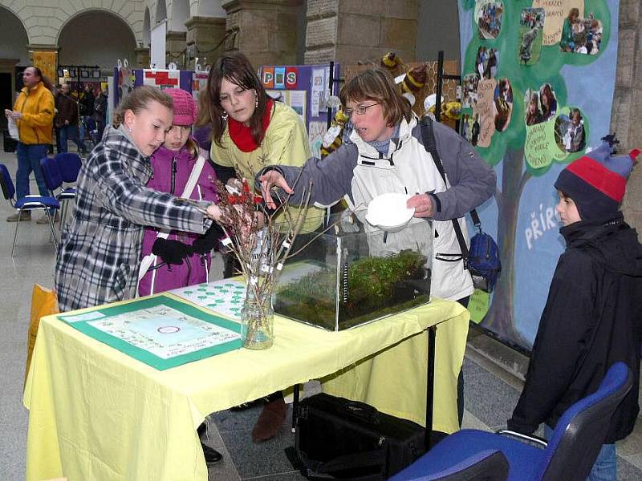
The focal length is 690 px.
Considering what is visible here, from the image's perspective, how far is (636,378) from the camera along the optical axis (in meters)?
1.87

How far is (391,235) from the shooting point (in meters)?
2.23

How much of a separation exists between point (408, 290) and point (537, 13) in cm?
194

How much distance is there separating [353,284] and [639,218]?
5.90ft

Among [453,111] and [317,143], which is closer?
[453,111]

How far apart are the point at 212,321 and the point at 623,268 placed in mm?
1218

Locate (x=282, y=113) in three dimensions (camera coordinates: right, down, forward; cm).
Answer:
(-16, -53, 288)

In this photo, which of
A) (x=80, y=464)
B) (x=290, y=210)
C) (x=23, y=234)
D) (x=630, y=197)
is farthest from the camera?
(x=23, y=234)

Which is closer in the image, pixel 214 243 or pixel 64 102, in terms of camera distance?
pixel 214 243

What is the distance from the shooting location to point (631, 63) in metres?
3.07

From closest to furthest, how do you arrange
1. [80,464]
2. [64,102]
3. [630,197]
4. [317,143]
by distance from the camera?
[80,464], [630,197], [317,143], [64,102]

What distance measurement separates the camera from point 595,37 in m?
3.12

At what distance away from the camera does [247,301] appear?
1.93 metres

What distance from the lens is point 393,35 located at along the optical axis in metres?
6.33

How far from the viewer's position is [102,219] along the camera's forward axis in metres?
2.33

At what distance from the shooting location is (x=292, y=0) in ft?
28.3

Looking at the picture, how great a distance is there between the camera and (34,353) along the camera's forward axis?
209 cm

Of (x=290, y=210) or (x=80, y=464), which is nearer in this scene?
(x=80, y=464)

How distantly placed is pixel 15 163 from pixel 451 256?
13.9 metres

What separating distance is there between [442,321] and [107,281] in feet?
3.87

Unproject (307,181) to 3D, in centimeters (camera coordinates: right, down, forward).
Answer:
(-5, -22, 264)

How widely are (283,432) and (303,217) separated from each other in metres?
1.45

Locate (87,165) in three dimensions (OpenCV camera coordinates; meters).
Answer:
(-0.78, -0.25, 2.33)
